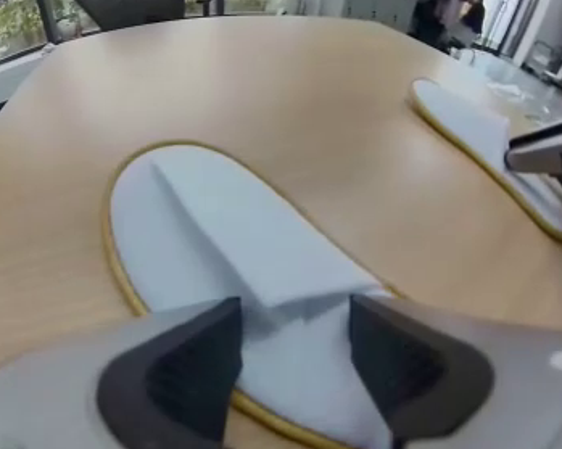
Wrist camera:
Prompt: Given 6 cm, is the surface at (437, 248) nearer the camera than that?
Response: No.

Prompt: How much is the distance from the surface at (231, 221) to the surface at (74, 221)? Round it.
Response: 11 cm.

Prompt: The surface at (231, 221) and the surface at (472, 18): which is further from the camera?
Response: The surface at (472, 18).

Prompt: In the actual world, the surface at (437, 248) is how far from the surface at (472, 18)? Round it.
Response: 419 cm.

